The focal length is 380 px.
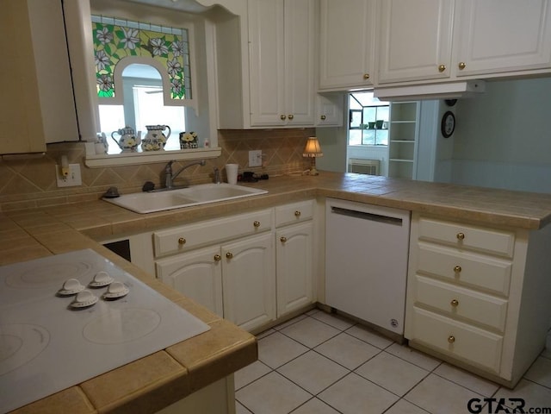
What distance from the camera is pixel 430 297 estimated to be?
6.72 feet

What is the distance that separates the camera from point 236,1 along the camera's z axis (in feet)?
7.55

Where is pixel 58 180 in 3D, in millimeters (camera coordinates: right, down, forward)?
(-1133, -137, 1999)

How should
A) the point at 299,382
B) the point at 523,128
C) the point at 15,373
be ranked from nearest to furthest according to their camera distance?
1. the point at 15,373
2. the point at 299,382
3. the point at 523,128

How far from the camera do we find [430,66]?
2.21m

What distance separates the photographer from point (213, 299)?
2.06 metres

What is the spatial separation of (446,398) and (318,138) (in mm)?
2174

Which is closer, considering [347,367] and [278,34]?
[347,367]

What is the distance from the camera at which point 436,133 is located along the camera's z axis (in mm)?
4582

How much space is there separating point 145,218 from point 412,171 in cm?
413

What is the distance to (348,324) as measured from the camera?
2.51m

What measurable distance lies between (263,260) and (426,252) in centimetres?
91

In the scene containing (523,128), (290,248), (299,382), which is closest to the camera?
(299,382)

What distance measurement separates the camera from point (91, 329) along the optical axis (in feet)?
2.41

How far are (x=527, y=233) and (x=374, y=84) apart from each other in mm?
1311

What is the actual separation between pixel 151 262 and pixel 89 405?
1.27 metres

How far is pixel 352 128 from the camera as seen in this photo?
6133mm

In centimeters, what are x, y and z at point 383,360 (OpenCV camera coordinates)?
(60, 85, 212)

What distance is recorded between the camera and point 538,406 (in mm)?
1752

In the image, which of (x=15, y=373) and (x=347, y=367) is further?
(x=347, y=367)

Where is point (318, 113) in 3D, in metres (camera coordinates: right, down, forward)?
(0.32, -0.70, 2.87)

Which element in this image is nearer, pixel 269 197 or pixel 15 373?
pixel 15 373

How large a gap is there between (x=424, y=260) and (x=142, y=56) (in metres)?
1.99
